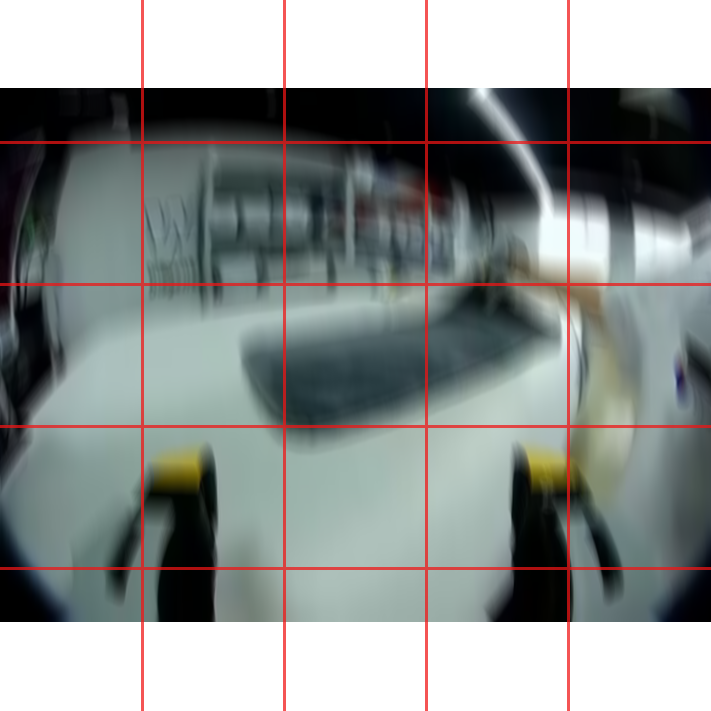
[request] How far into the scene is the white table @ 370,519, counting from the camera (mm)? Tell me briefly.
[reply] 137 millimetres, roughly.
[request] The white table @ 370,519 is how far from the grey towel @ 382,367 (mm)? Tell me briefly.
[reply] Roughly 230 millimetres.
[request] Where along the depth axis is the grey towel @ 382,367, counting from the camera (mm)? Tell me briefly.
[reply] About 348 millimetres from the camera.
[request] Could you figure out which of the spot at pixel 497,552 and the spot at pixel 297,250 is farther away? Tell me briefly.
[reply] The spot at pixel 297,250, by depth.
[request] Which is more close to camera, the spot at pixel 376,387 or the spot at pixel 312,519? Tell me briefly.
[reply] The spot at pixel 312,519 is closer.
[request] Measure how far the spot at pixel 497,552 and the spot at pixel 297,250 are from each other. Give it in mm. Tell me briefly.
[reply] Roughly 3269 millimetres in a straight line.
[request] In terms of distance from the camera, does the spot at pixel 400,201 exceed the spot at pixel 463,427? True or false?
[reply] true
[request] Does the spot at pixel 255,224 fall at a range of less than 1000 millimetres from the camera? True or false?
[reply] false
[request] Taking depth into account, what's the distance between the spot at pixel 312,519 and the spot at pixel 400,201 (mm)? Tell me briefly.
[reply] ~3736 millimetres
